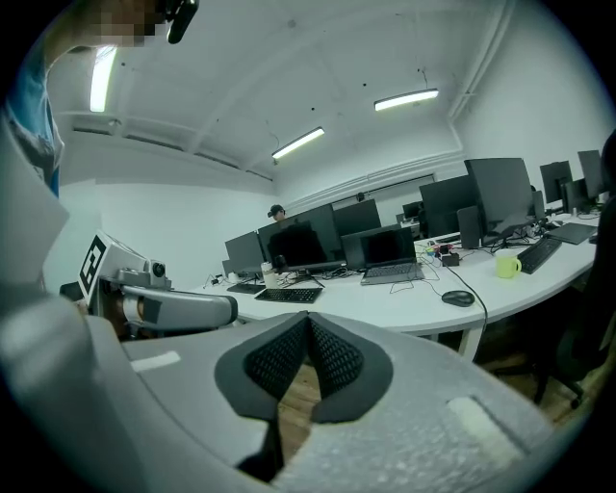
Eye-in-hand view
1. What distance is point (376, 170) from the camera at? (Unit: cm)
289 centimetres
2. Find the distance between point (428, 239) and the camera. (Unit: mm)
1083 millimetres
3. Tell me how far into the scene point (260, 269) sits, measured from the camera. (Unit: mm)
1165 millimetres
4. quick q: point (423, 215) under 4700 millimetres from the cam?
Yep
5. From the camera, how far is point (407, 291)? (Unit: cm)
51 centimetres
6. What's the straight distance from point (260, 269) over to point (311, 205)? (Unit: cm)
300 centimetres
